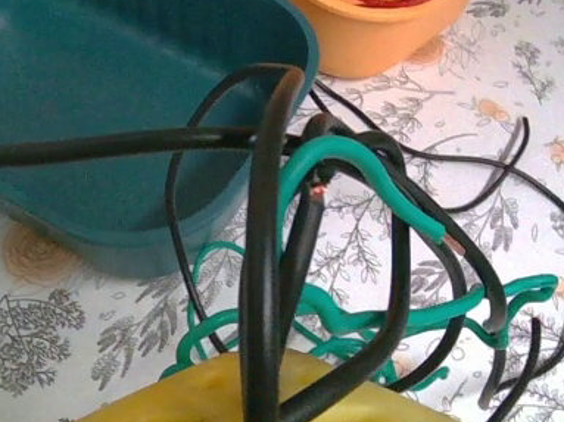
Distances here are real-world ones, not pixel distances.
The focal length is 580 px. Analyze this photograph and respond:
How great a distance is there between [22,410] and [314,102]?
8.69 inches

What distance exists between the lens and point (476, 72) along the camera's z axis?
1.204ft

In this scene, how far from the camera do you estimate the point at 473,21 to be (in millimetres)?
392

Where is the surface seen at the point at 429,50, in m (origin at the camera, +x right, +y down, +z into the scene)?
(0.096, -0.105, 0.373)

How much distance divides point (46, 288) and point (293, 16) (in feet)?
0.58

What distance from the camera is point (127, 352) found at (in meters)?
0.26

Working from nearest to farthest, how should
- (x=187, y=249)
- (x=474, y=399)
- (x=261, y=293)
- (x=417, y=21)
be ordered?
(x=261, y=293), (x=187, y=249), (x=474, y=399), (x=417, y=21)

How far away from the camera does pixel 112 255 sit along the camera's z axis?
222mm

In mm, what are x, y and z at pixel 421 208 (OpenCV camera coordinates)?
(24, -1, 102)

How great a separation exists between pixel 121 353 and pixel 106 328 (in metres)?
0.01

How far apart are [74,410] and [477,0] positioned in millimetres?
364

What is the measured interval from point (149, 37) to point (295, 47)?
0.11 metres

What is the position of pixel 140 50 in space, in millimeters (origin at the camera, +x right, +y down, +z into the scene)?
(-86, -98, 341)

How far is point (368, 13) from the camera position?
0.29 meters

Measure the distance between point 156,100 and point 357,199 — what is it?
12.6 centimetres

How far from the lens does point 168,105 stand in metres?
0.32

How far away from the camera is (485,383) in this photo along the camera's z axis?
0.880 feet

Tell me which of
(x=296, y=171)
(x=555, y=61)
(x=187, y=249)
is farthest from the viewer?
(x=555, y=61)

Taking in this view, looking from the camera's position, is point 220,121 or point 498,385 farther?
point 220,121

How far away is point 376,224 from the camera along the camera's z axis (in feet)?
0.99

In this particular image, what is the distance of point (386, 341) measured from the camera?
0.08m

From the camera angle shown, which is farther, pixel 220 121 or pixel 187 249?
pixel 220 121

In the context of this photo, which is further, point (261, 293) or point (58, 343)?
point (58, 343)
